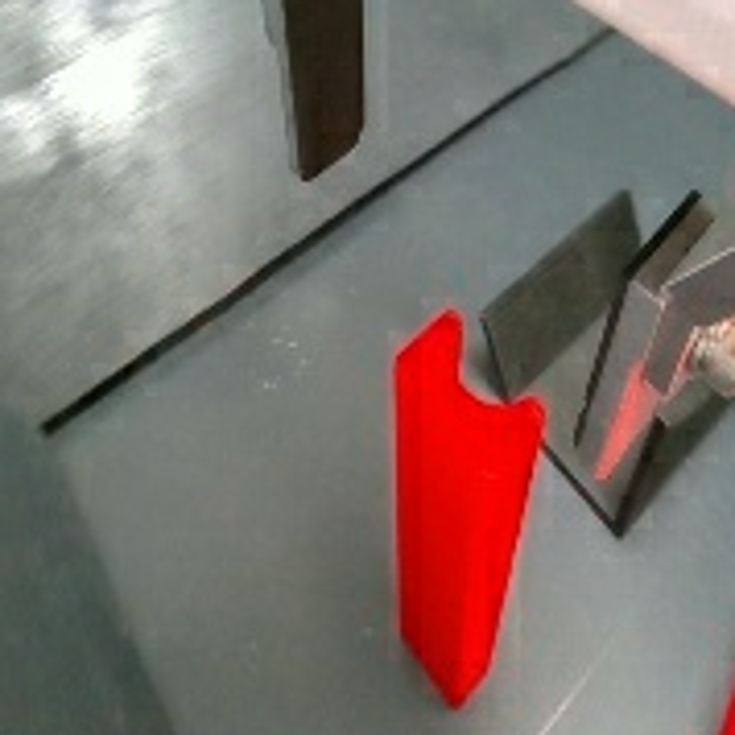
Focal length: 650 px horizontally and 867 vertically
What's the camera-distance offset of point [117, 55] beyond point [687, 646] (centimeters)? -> 8.2
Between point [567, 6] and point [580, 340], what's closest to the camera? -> point [580, 340]
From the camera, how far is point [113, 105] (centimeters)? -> 36.5
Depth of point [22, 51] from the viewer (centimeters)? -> 34.9
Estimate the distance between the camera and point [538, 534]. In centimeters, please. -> 31.5
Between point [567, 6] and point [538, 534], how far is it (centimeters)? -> 32.8
